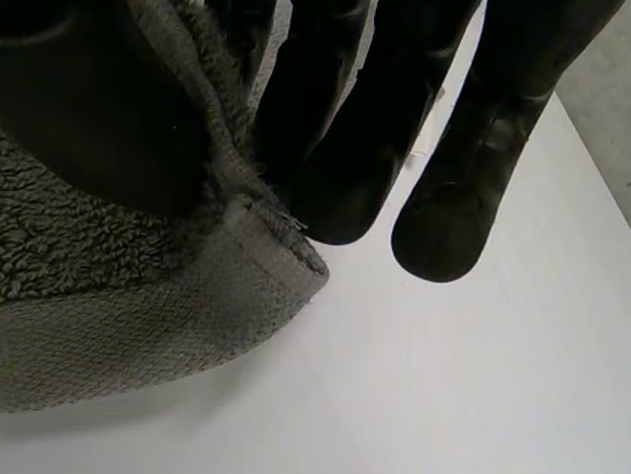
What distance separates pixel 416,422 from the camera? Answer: 0.216 metres
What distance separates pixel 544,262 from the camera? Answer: 0.389 metres
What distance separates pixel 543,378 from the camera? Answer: 0.312 metres
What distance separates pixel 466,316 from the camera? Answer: 0.274 metres
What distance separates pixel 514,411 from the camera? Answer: 0.273 metres
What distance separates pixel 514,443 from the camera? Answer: 0.262 metres
